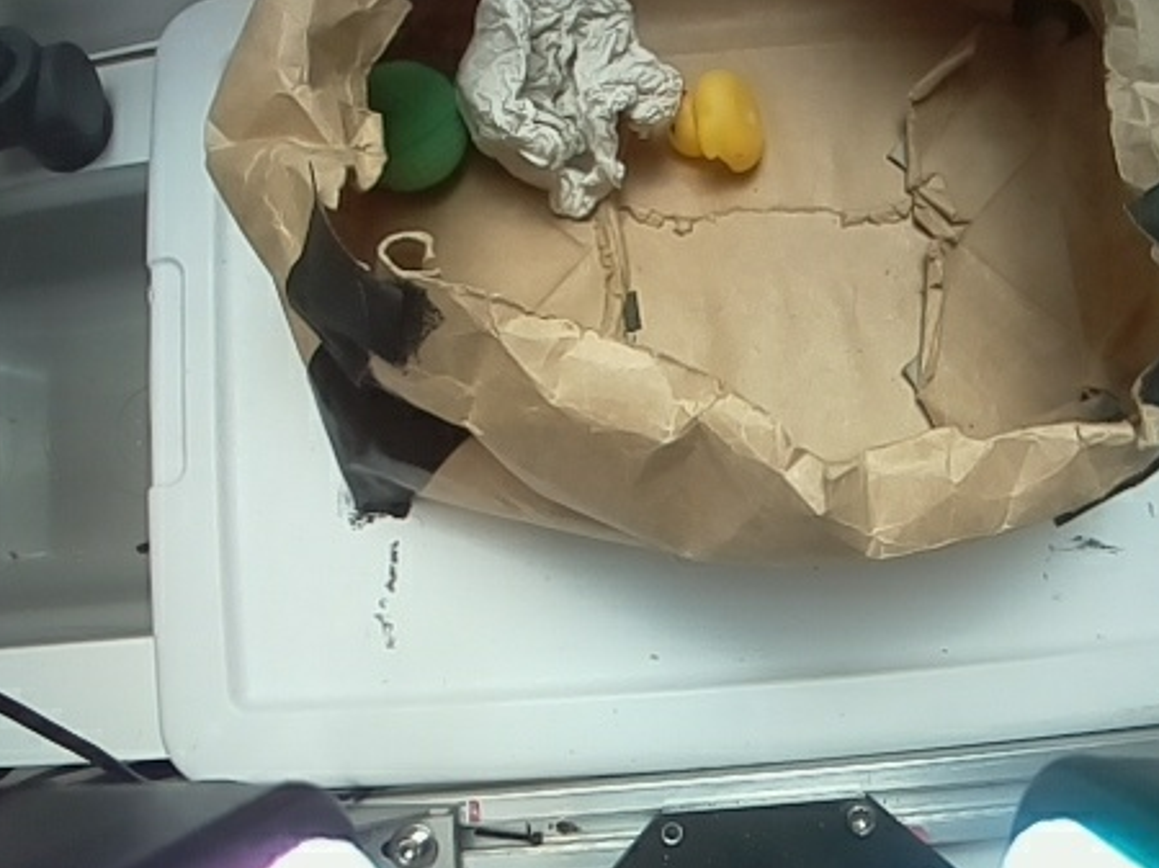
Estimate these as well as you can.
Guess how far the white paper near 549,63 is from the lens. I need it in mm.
270
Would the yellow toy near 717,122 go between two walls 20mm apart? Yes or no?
No.
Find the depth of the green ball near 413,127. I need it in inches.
11.0
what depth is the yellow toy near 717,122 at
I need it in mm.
284
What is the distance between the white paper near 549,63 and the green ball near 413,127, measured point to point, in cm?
5.1
